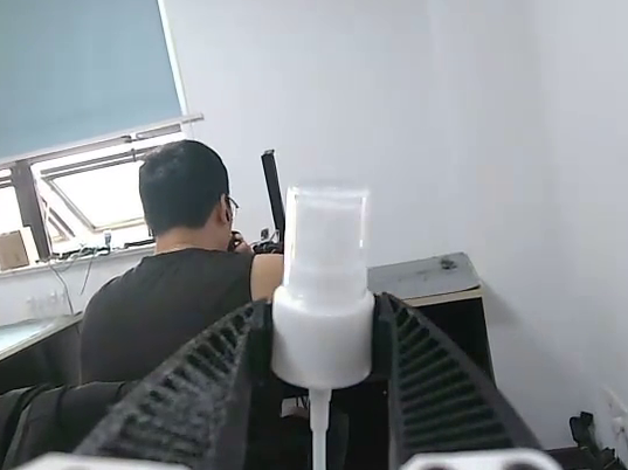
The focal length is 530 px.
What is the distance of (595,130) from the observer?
3.541 ft

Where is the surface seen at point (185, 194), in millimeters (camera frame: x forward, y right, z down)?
(1111, -268, -84)

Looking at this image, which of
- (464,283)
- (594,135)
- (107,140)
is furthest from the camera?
(107,140)

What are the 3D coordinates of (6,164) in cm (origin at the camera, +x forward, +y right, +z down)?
(234.6, -133.6, -30.9)

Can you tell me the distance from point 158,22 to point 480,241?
141.7 cm

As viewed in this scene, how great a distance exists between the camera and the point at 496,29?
1.452 meters

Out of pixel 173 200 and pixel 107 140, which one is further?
pixel 107 140

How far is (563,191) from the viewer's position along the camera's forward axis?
131.8cm

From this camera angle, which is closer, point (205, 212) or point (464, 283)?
point (205, 212)

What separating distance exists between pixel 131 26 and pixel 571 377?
196.8cm

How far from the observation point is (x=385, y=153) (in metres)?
1.828

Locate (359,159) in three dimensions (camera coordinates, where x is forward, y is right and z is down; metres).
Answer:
(1.861, 0.161, -0.267)

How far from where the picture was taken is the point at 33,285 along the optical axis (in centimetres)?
239.6

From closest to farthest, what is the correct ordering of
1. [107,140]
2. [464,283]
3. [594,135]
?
[594,135], [464,283], [107,140]

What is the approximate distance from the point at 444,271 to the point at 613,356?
55.5cm

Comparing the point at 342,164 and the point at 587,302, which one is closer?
the point at 587,302

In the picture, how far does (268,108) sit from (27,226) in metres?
1.287

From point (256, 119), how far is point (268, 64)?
0.198m

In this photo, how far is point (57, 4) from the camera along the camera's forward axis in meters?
2.085

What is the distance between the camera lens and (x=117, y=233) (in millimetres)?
2326

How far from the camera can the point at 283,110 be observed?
74.41 inches

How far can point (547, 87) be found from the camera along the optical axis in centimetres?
126.2

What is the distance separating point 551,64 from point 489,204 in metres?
0.524
